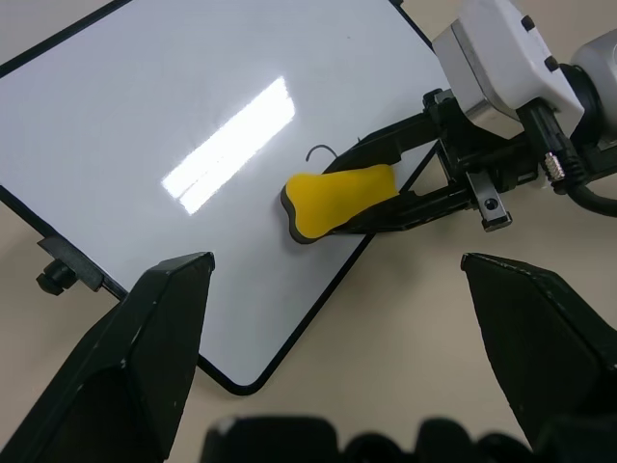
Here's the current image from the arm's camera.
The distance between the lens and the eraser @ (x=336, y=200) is 201 mm.
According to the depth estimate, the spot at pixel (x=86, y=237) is 171 mm from the camera.
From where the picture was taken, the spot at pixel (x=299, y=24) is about 238 mm away.
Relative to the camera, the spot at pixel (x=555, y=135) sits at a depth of 136 mm.
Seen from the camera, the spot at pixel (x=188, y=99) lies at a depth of 200 mm.
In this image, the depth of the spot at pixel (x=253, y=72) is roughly 218 mm.
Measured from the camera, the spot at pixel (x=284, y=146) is 217 mm away.
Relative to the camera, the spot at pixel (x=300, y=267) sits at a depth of 211 mm.
